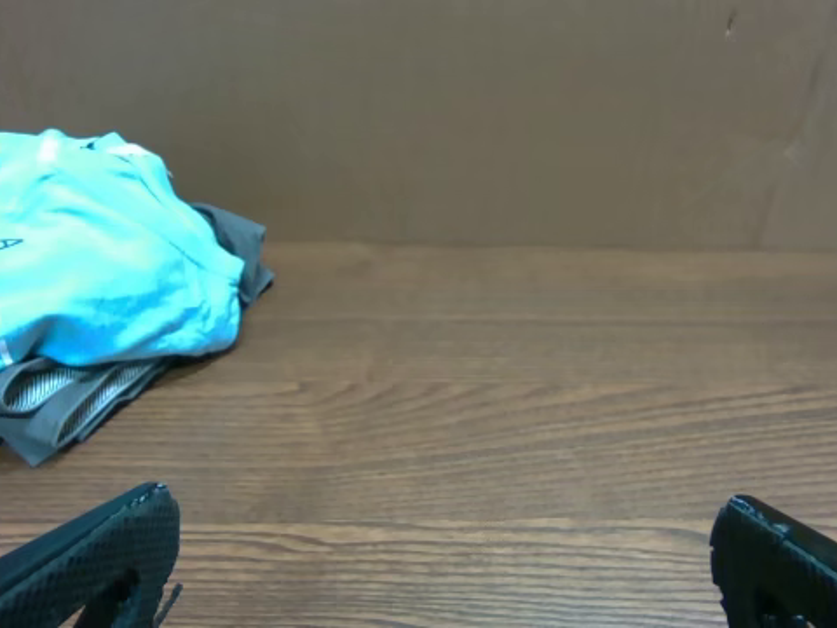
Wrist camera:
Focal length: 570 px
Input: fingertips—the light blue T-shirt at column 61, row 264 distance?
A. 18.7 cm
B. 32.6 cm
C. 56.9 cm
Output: B.
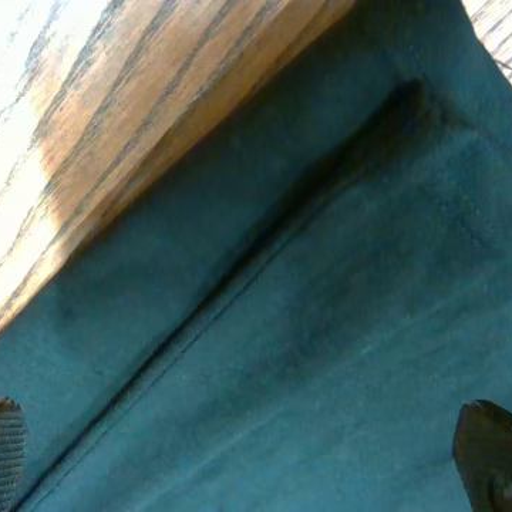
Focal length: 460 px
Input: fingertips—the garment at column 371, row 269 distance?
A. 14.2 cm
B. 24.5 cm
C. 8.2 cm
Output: C.
